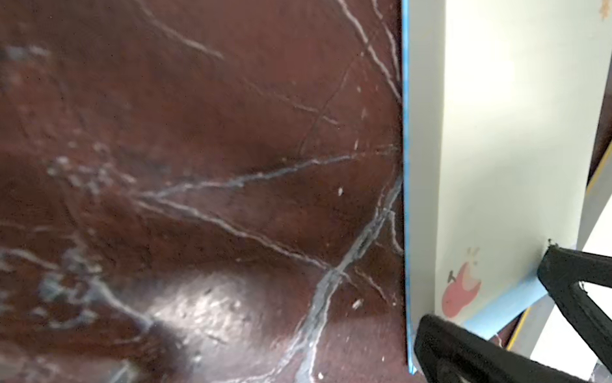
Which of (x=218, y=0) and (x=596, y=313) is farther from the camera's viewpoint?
(x=596, y=313)

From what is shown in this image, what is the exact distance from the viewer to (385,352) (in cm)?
14.7

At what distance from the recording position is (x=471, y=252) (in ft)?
0.435

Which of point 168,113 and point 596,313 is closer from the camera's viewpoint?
point 168,113

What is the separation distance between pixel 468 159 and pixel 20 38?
0.101m

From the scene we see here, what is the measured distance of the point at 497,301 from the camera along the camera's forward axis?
15.1 centimetres

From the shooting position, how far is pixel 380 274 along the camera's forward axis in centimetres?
13.5

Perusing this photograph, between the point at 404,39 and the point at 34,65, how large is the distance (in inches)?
3.14

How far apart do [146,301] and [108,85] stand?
0.137 feet

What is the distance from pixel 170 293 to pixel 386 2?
3.29 inches

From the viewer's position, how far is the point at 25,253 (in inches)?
3.35

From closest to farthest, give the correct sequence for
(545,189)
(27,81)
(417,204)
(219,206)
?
(27,81), (219,206), (417,204), (545,189)

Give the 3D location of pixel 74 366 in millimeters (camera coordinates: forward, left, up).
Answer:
(94, 46, -33)

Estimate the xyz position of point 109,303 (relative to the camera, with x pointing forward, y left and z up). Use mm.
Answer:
(95, 39, -22)

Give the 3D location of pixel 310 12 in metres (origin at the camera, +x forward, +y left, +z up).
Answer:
(0.102, -0.002, 0.037)

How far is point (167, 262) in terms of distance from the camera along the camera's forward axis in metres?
0.099

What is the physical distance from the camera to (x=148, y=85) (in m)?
0.089

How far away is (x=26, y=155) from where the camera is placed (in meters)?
0.082

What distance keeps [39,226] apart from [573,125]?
0.157 m

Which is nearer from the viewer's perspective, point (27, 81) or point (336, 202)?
point (27, 81)

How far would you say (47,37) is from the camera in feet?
0.260

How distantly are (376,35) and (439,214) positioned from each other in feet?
0.157

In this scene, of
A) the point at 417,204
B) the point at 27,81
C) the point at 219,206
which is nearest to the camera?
the point at 27,81
